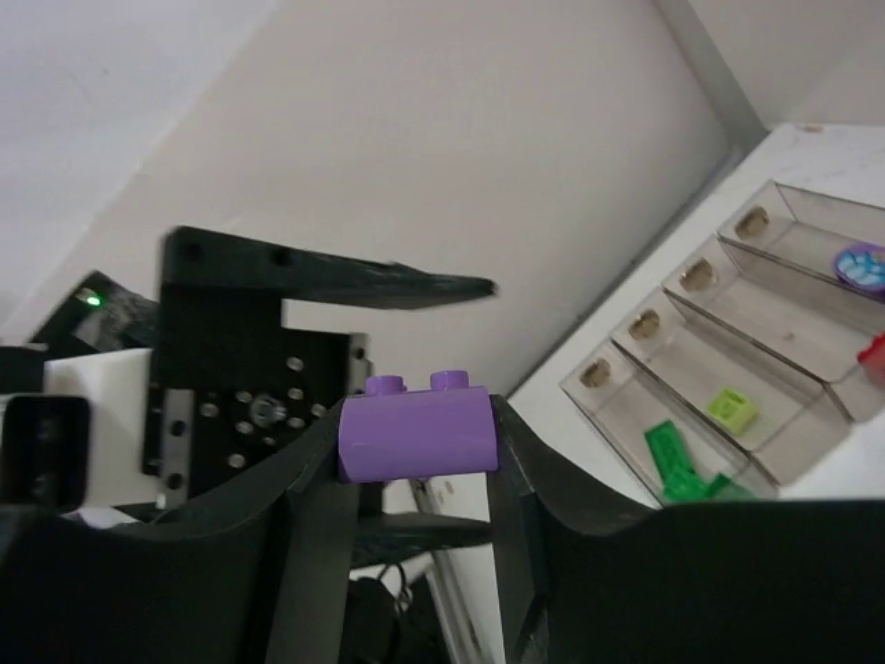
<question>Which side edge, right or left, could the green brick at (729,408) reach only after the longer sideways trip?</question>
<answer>left</answer>
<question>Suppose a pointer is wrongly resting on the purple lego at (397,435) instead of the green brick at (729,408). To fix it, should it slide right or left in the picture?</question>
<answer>right</answer>
